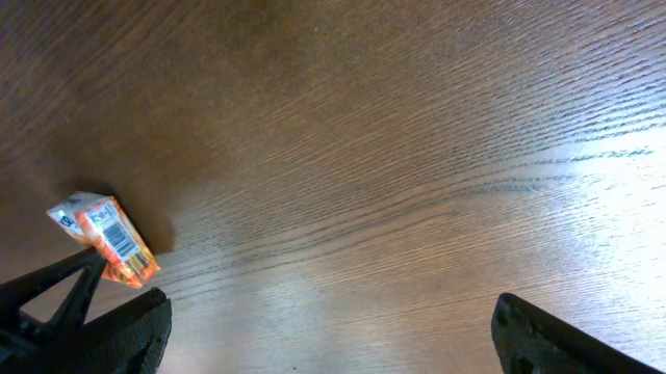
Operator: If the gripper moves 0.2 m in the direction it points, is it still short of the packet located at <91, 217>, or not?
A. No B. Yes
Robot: A. No
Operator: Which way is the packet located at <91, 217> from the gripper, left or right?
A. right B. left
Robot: B. left
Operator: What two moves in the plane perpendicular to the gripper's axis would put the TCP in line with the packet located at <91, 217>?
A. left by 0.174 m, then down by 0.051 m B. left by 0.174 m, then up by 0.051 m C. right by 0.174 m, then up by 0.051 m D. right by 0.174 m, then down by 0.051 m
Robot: A. left by 0.174 m, then down by 0.051 m
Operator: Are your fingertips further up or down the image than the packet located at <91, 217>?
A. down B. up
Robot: A. down
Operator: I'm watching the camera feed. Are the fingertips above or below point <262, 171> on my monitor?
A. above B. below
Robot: B. below
